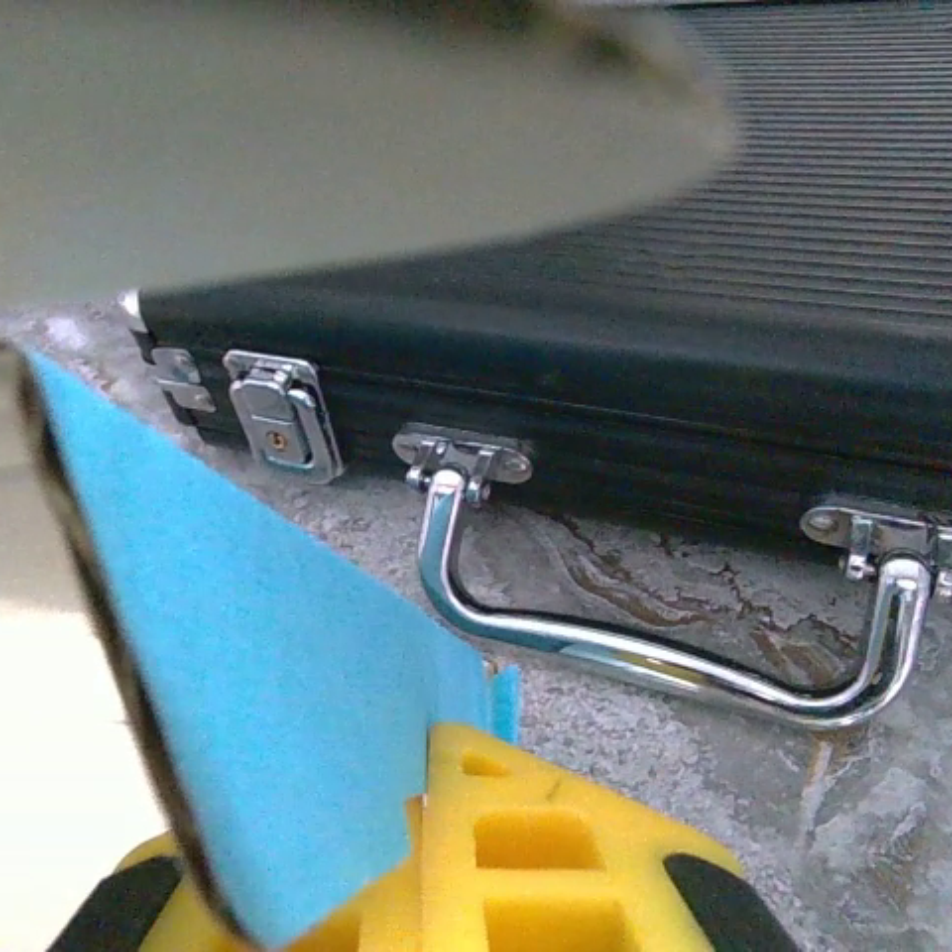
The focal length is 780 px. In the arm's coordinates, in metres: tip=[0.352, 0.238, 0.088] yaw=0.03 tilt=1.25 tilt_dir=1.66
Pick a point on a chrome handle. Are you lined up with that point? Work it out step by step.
Chrome handle: at (649, 665)
Going straight down, the gripper lands at: (422, 770)
Error right in the image: about 0.039 m
Error up in the image: about 0.049 m
Image right, in the arm's axes = (cos(yaw), sin(yaw)) = (cos(0.03), sin(0.03)) = (1.000, 0.030)
Image up, in the arm's axes = (-sin(yaw), cos(yaw)) = (-0.030, 1.000)
Move = error right * image right + error up * image up = 0.039 * (1.000, 0.030) + 0.049 * (-0.030, 1.000) = (0.038, 0.050) m
Target = tip + move = (0.352, 0.238) + (0.038, 0.050) = (0.390, 0.288) m
Distance to move = sqrt(0.038^2 + 0.050^2) = 0.063 m
Lined up (within 0.02 m)? 0.063 >= 0.02, so no
